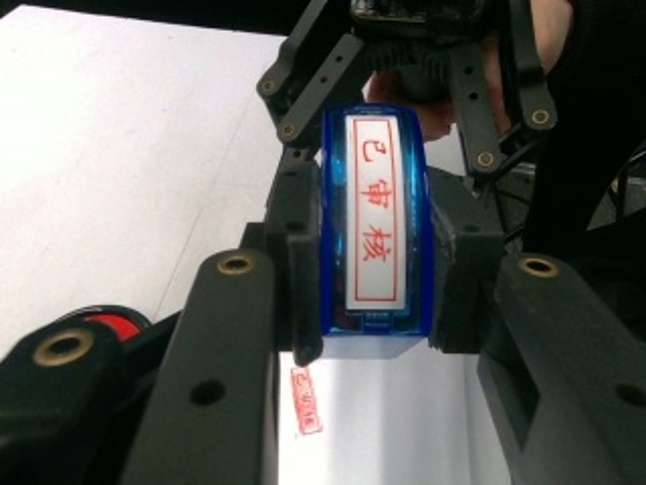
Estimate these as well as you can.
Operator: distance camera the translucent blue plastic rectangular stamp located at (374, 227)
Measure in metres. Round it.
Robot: Roughly 0.10 metres
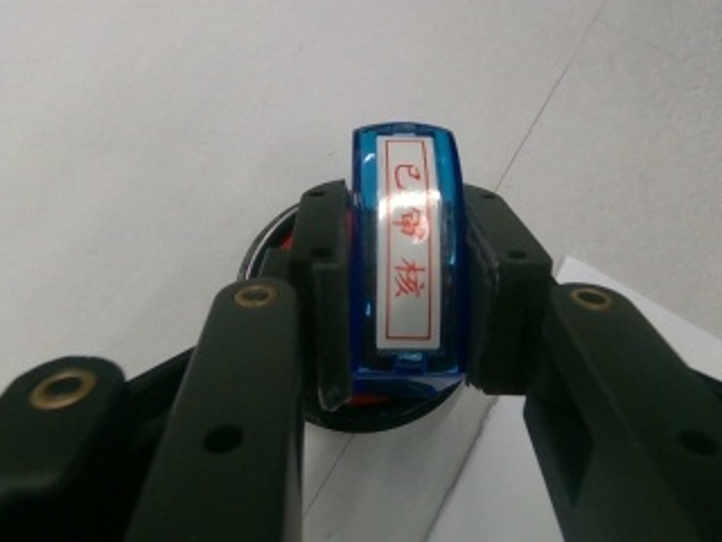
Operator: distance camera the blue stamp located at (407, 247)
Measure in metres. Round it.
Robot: Roughly 0.10 metres
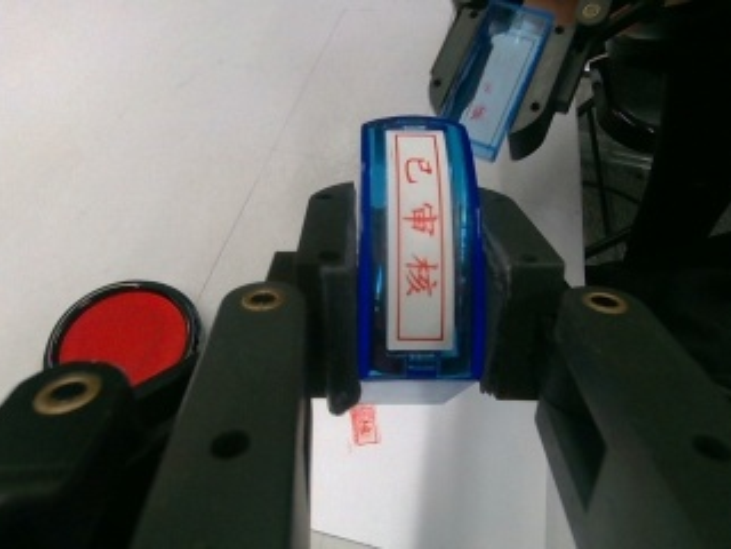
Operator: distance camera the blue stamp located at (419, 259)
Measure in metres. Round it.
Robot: Roughly 0.10 metres
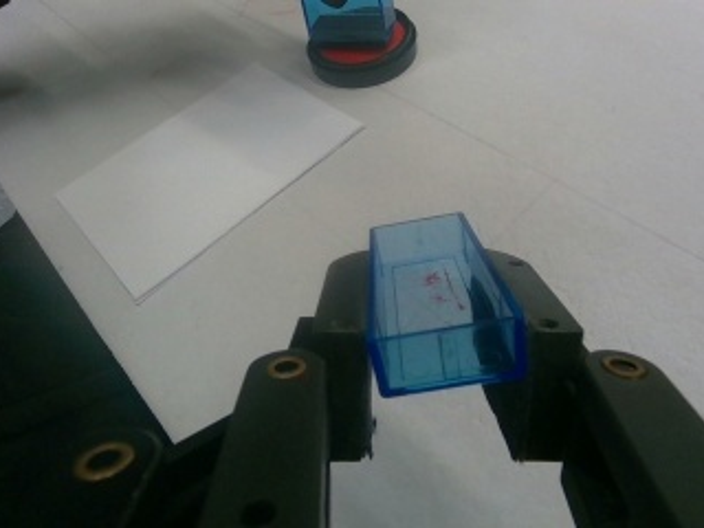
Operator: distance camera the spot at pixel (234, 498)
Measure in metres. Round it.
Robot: Roughly 0.05 metres
